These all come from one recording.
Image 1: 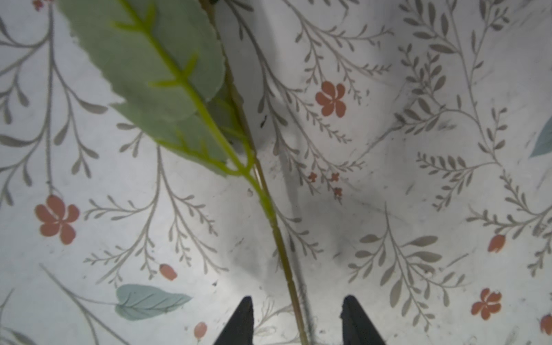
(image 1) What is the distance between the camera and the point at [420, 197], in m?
The depth is 0.104 m.
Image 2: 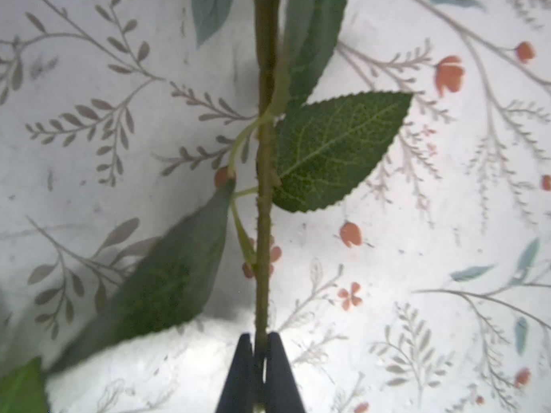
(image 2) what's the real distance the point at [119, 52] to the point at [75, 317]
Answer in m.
I'd say 0.084 m.
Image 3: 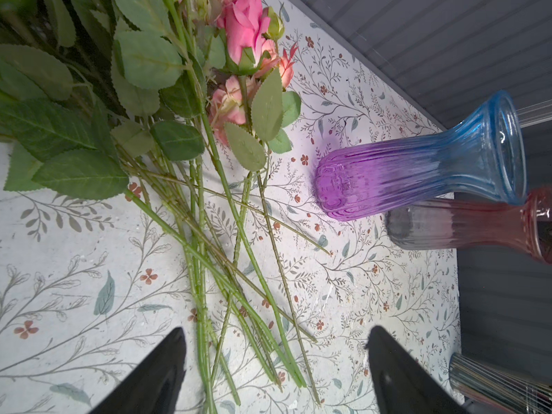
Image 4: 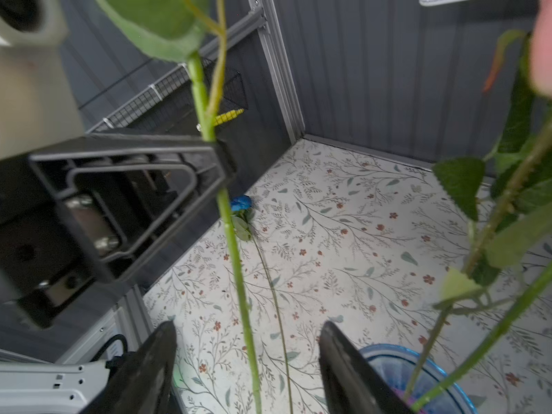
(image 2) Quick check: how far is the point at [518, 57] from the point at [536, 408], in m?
Best guess: 0.188 m.
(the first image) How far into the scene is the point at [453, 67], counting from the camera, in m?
Approximately 0.098 m.
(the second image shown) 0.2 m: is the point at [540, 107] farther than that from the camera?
No.
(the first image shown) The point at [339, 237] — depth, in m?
The camera is 0.107 m from the point at [339, 237].
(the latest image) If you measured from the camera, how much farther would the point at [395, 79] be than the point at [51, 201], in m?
That's about 0.460 m.
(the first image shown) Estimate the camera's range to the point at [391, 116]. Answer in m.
0.101 m or so.
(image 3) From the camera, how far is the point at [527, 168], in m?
Somewhere near 0.645 m.
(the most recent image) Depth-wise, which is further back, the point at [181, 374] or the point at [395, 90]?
The point at [395, 90] is deeper.
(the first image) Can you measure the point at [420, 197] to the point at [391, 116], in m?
The distance is about 0.039 m.
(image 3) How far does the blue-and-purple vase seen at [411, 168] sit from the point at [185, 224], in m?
Somewhere around 0.254 m.
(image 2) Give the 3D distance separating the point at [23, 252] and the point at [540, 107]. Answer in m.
~0.220 m
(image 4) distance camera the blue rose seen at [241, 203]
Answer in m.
Roughly 0.653 m.
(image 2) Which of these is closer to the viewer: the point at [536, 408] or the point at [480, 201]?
The point at [480, 201] is in front.
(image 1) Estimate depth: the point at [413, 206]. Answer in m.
Maybe 0.105 m.
